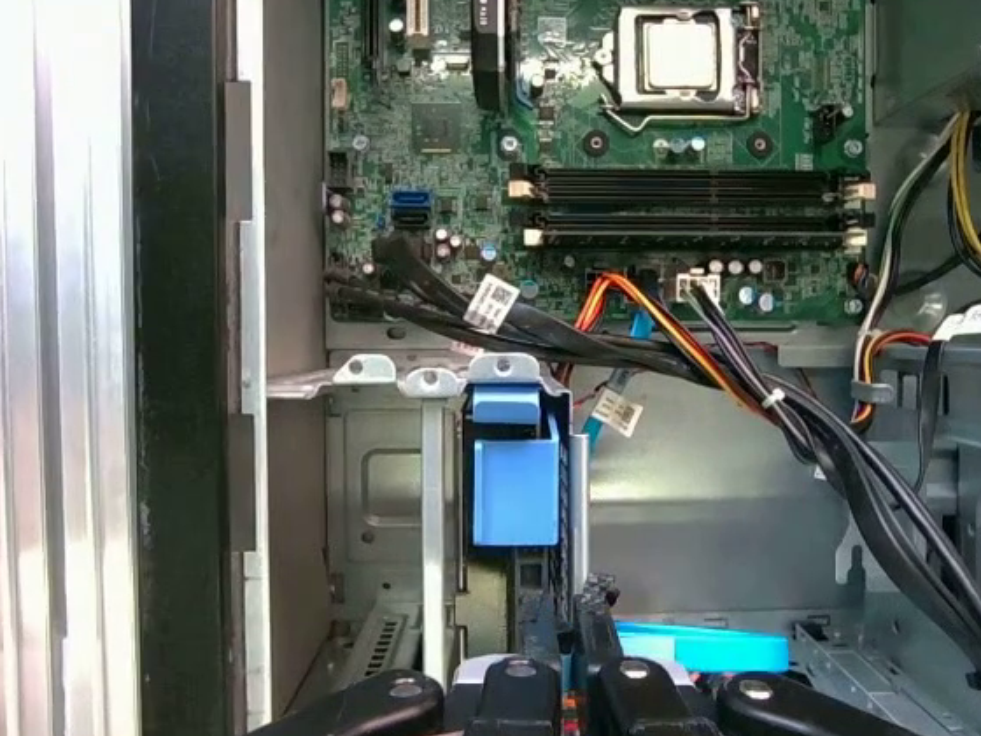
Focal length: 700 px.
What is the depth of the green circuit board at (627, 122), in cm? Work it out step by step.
Actual span ≈ 24.5 cm
Opposite edges: (328, 122), (864, 122)
Span in the image = 864 − 328 = 536 px
Depth = focal length × actual span / span in the image = 700 × 24.5 / 536 = 32.0 cm
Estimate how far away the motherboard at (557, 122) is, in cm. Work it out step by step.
Actual span ≈ 24.5 cm
Opposite edges: (328, 122), (864, 122)
Span in the image = 864 − 328 = 536 px
Depth = focal length × actual span / span in the image = 700 × 24.5 / 536 = 32.0 cm
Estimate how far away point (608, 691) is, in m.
0.10
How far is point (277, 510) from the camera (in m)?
0.24
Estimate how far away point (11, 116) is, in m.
0.32
